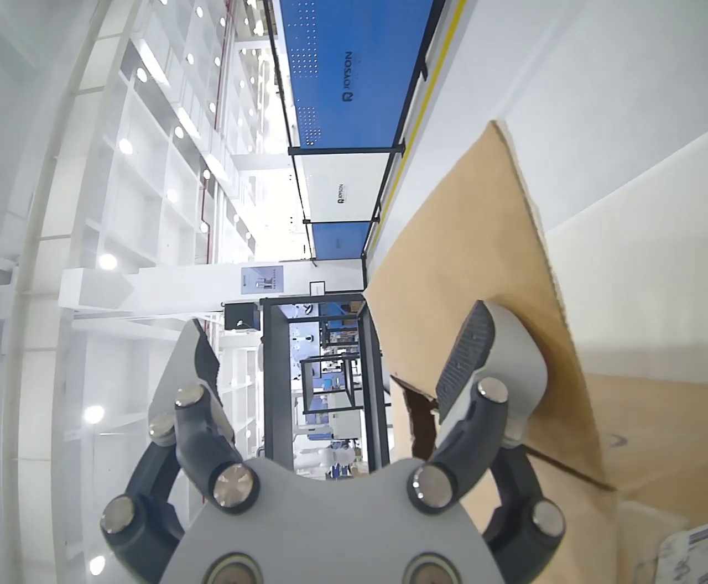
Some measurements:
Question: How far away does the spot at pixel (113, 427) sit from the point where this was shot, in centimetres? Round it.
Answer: 355cm

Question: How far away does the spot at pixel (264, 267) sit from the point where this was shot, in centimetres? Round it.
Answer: 370cm

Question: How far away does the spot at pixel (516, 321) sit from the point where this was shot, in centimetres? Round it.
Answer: 9cm

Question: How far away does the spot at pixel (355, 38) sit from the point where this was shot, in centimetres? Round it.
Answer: 176cm

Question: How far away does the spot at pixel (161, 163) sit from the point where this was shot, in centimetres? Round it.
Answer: 433cm

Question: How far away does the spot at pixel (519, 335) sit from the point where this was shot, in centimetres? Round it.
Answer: 8cm

